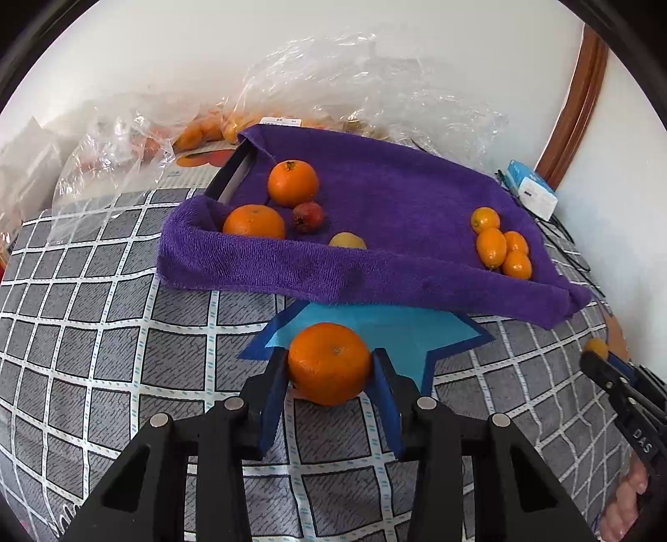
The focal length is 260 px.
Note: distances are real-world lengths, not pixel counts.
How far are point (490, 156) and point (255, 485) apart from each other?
0.64 meters

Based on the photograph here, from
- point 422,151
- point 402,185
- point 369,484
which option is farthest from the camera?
point 422,151

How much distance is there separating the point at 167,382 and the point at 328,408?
0.09 meters

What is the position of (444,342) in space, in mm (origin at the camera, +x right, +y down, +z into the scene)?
(76, 36, 157)

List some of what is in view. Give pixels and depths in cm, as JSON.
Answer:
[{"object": "purple towel", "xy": [375, 200], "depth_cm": 23.4}, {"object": "tangerine", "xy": [329, 363], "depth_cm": 10.3}]

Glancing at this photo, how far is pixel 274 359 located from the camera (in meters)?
0.10

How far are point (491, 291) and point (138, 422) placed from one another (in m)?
0.23

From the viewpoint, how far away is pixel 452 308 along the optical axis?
170mm

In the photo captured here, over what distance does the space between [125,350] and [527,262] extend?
322 millimetres

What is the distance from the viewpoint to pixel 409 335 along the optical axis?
157mm

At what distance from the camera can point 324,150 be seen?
26.2 cm

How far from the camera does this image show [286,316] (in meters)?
0.15

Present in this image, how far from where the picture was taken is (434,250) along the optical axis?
0.20 metres

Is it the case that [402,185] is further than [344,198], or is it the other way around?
[402,185]

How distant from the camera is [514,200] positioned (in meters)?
0.29

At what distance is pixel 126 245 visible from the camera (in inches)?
6.07

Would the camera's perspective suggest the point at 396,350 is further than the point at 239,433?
Yes

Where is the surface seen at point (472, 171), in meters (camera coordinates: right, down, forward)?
(0.194, -0.161, 0.283)
